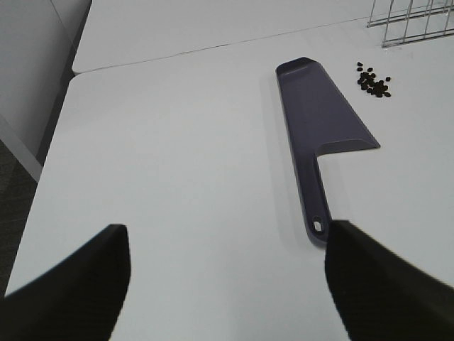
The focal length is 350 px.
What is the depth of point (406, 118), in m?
0.48
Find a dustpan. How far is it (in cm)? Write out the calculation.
Pixel: (323, 127)
Opposite edges: (291, 156), (376, 140)
Apparent size = √((376 − 291)² + (156 − 140)²) = 86 px
Real size ≈ 11.2 cm
Distance from the camera = focal length × real size / apparent size = 350 × 11.2 / 86 = 45.6 cm
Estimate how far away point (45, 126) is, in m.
0.68
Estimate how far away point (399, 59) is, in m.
0.57
